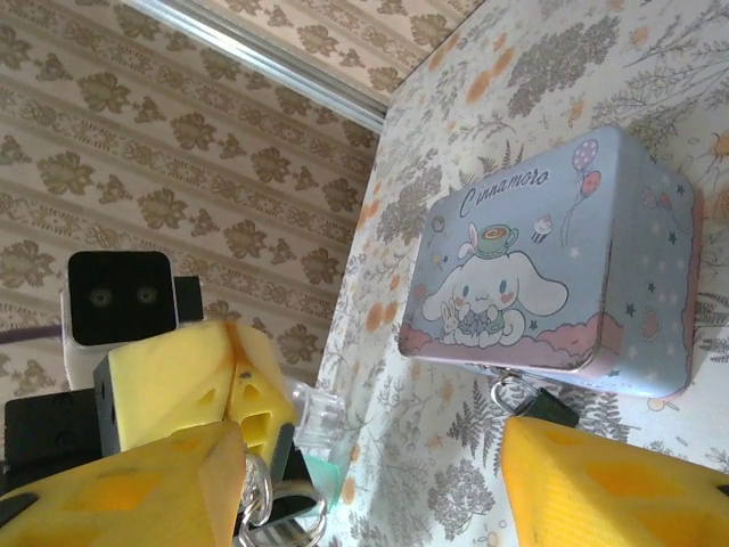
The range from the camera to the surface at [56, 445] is 6.0 inches.
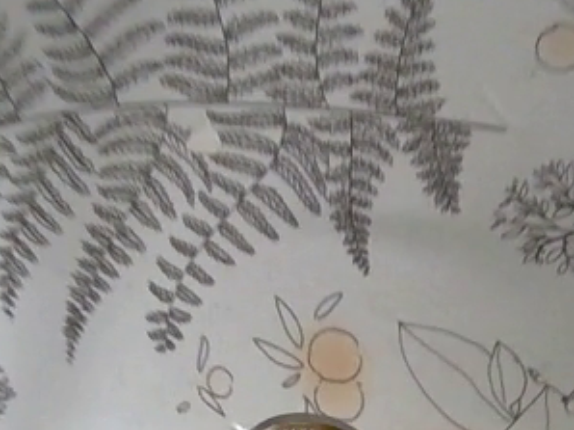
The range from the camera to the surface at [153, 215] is 6.0 inches.
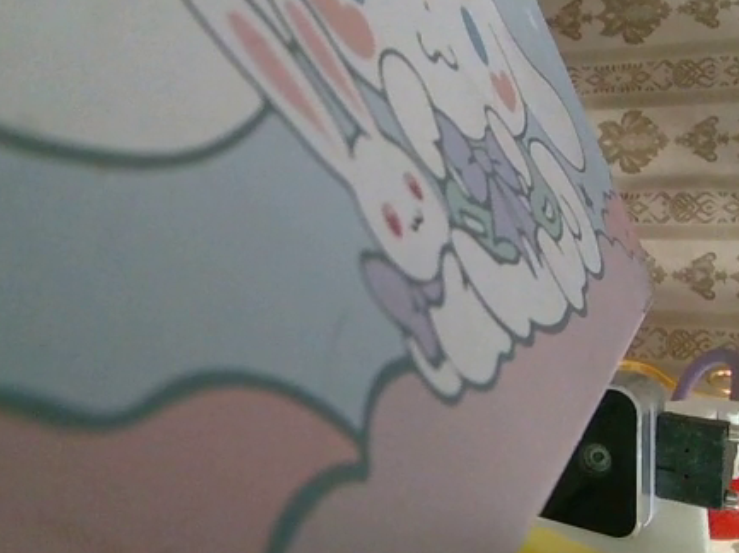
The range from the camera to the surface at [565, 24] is 29.5 inches.
